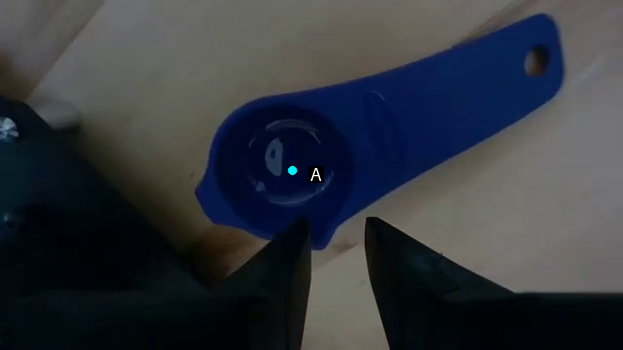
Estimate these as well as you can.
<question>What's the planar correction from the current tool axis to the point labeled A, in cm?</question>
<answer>1.8 to the left, 1.7 up</answer>
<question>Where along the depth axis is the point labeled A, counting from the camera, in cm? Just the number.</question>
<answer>12.1</answer>
